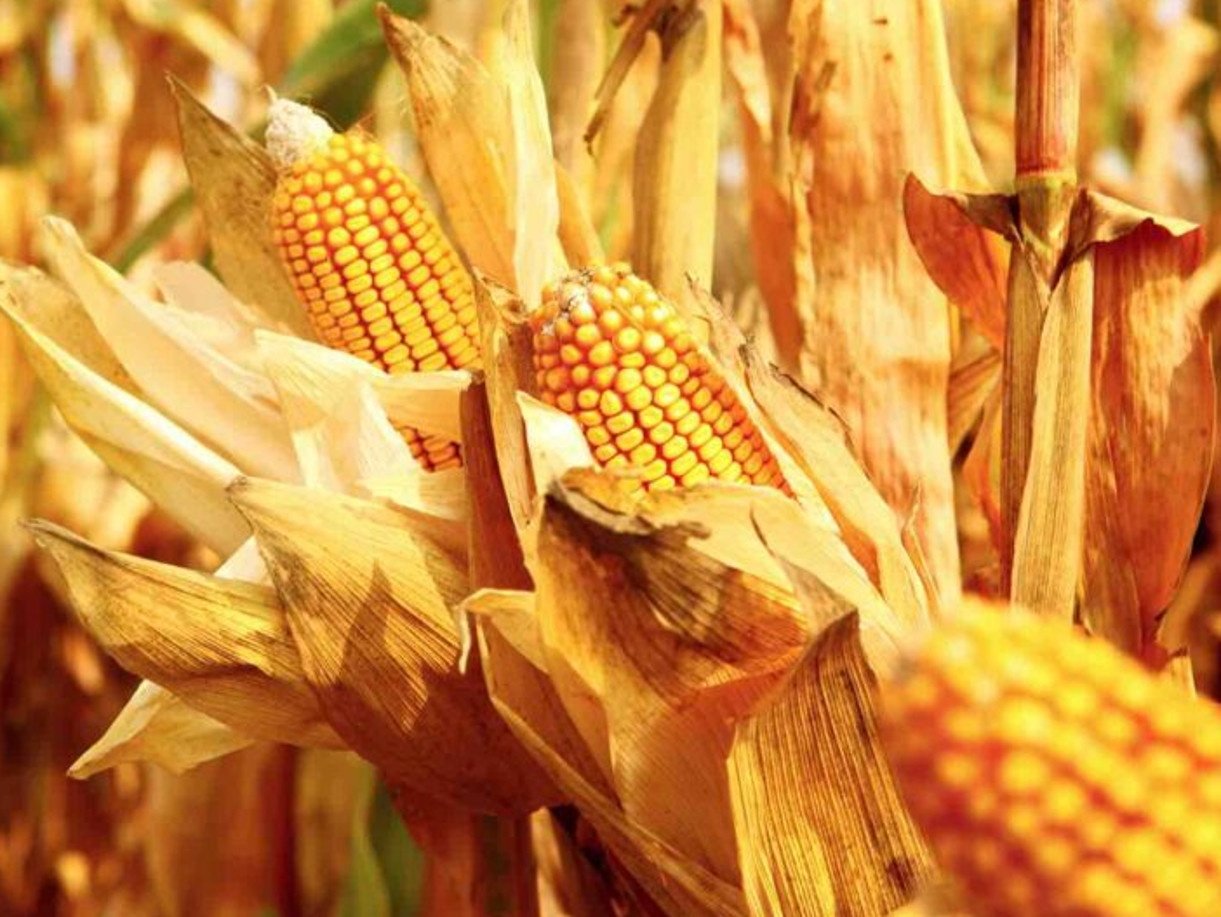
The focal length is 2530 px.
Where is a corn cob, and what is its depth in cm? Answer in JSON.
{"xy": [371, 258], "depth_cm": 70.7}
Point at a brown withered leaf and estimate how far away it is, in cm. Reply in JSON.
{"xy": [1145, 421], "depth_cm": 69.5}
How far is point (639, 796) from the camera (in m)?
0.64
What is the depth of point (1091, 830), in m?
0.44
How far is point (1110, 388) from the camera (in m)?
0.70
